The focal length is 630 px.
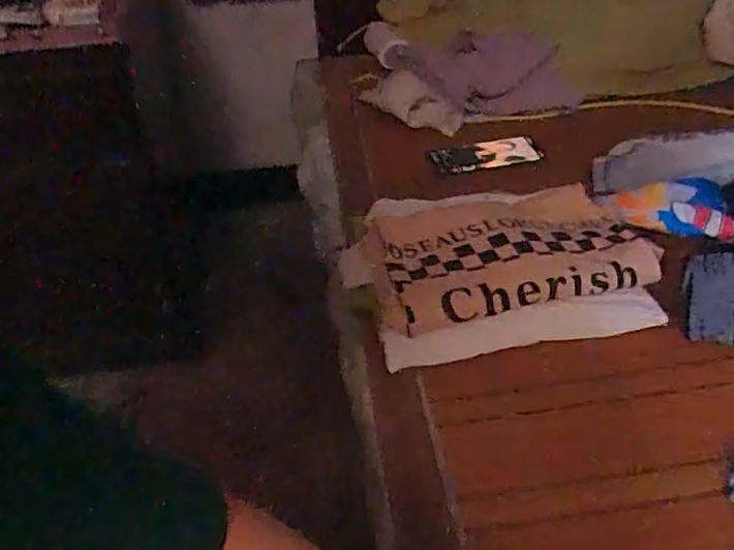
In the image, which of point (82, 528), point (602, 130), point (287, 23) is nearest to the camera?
point (82, 528)

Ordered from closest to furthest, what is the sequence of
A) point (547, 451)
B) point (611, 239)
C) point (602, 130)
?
point (547, 451) < point (611, 239) < point (602, 130)

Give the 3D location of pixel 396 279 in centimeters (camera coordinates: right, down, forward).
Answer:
(3.0, 0.5, 63.1)

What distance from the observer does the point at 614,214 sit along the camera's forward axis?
0.740 meters

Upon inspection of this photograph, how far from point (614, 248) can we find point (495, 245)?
4.99 inches

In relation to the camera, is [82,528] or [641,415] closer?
[82,528]

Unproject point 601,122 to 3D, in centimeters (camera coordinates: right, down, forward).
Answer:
(37.6, -24.5, 100.6)

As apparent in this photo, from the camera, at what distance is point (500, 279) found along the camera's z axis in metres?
0.614

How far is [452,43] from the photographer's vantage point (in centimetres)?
108.1

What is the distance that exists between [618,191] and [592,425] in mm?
334

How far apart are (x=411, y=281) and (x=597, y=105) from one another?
0.594 m

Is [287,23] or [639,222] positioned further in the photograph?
[287,23]

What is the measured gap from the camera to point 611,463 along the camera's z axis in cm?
51.8

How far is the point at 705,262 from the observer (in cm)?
61.4

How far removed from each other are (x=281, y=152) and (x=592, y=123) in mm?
538

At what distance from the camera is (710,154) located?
0.761 meters

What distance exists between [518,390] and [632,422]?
10.0cm

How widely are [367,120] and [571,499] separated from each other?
72.5 centimetres

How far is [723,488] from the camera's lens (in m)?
0.484

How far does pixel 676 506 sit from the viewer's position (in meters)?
0.479

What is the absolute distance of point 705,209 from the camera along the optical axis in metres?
0.708

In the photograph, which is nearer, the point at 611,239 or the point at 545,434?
the point at 545,434

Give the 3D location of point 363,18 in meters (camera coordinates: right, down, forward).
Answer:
(-0.007, -0.500, 1.218)
